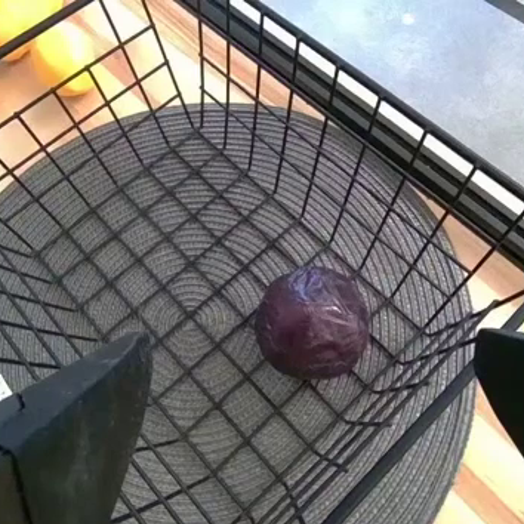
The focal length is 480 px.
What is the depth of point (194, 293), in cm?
33.0
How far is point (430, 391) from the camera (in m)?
0.297
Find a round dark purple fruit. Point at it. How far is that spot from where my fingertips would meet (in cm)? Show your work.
Where the fingertips would meet: pixel (318, 349), depth ~ 10.9 cm
Round dark purple fruit: pixel (313, 332), depth ~ 25.7 cm
Forward = object depth - fingertip depth = 25.7 - 10.9 = 14.8 cm
Right of the fingertips ~ 1.2 cm
Down from the fingertips ~ 1.6 cm
Distance = sqrt(forward**2 + right**2 + down**2) = sqrt(14.8**2 + 1.2**2 + 1.6**2) = 14.9 cm
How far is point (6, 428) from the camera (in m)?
0.064
